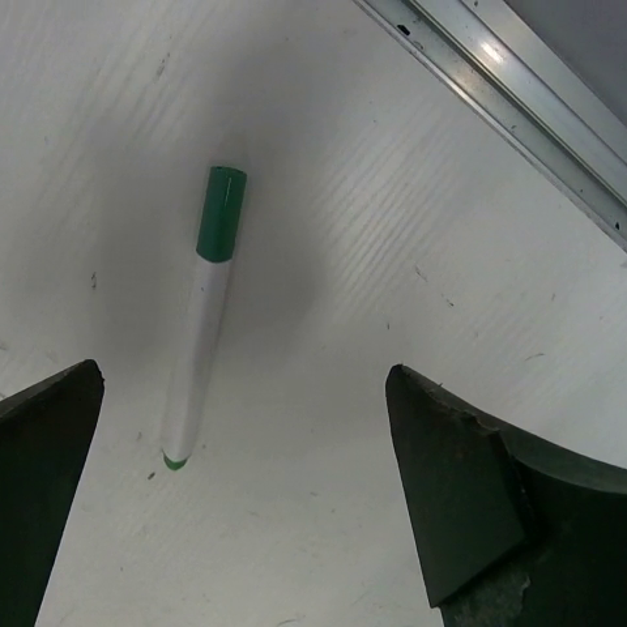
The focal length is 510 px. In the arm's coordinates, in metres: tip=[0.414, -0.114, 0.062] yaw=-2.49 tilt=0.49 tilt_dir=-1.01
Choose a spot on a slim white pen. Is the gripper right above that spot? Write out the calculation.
Slim white pen: at (201, 353)
Going straight down, the gripper lands at: (241, 313)
Error right in the image ~ -0.015 m
Error up in the image ~ -0.016 m
Image right, in the arm's axes = (cos(yaw), sin(yaw)) = (cos(-2.49), sin(-2.49)) = (-0.795, -0.606)
Image up, in the arm's axes = (-sin(yaw), cos(yaw)) = (0.606, -0.795)
Move = error right * image right + error up * image up = -0.015 * (-0.795, -0.606) + (-0.016) * (0.606, -0.795) = (0.002, 0.022) m
Goal = tip + move = (0.414, -0.114) + (0.002, 0.022) = (0.416, -0.092) m
Distance to move = sqrt(0.002**2 + 0.022**2) = 0.022 m
Lined up (within 0.02 m)? 0.022 >= 0.02, so no
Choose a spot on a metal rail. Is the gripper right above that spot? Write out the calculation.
Metal rail: at (525, 92)
Going straight down, the gripper lands at: (241, 313)
Error right in the image ~ 0.098 m
Error up in the image ~ 0.080 m
Image right, in the arm's axes = (cos(yaw), sin(yaw)) = (cos(-2.49), sin(-2.49)) = (-0.795, -0.606)
Image up, in the arm's axes = (-sin(yaw), cos(yaw)) = (0.606, -0.795)
Move = error right * image right + error up * image up = 0.098 * (-0.795, -0.606) + 0.080 * (0.606, -0.795) = (-0.029, -0.123) m
Goal = tip + move = (0.414, -0.114) + (-0.029, -0.123) = (0.385, -0.237) m
Distance to move = sqrt((-0.029)**2 + (-0.123)**2) = 0.126 m
Lined up (within 0.02 m)? 0.126 >= 0.02, so no
